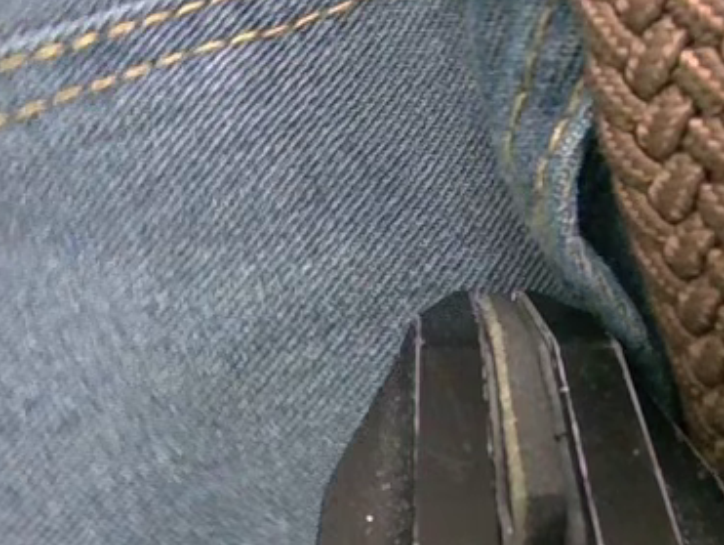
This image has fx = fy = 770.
What's the range from the camera to the surface at [440, 104] in meters? 0.093m
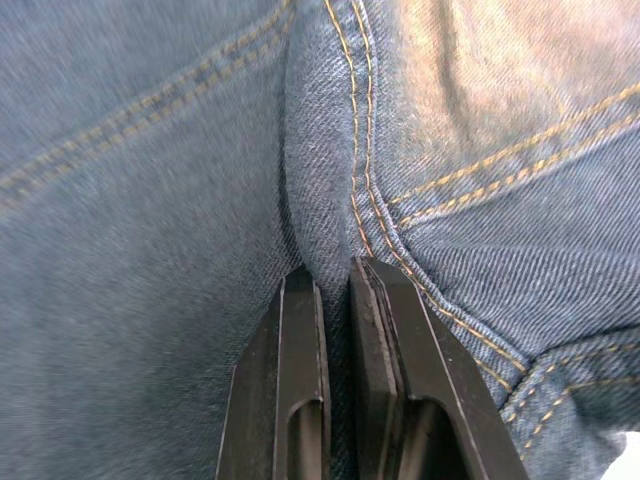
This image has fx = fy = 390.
What's the range from the camera to the surface at [425, 345] in meters? 0.064m
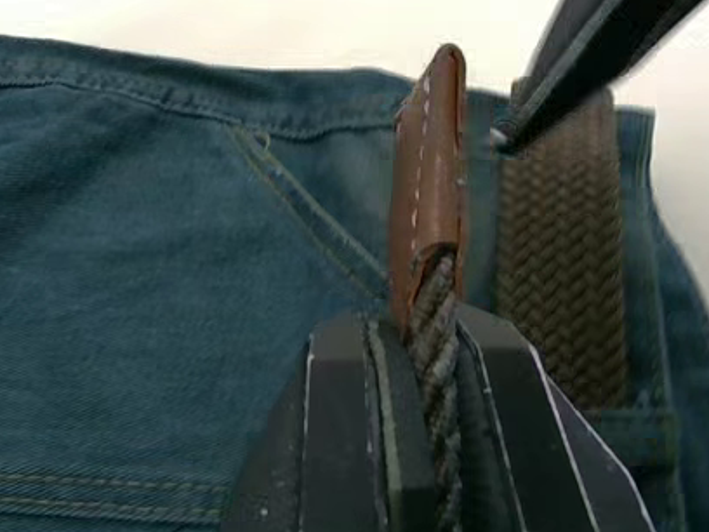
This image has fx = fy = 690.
What's the range from the camera to the surface at [456, 325] in meters? 0.075m
